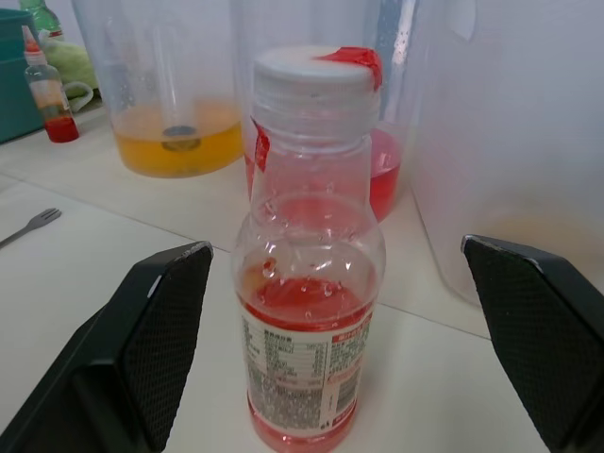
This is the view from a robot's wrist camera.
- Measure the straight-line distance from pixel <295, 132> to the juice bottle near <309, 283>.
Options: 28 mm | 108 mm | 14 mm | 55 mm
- 55 mm
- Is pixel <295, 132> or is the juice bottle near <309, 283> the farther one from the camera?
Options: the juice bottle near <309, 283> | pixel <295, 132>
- the juice bottle near <309, 283>
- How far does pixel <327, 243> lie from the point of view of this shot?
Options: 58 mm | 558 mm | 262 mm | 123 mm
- 123 mm
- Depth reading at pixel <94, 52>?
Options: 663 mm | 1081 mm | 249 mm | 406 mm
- 406 mm
